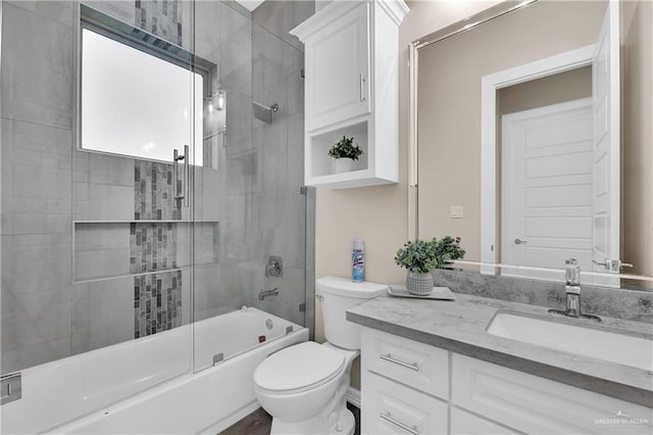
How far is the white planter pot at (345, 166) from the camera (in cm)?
156.1
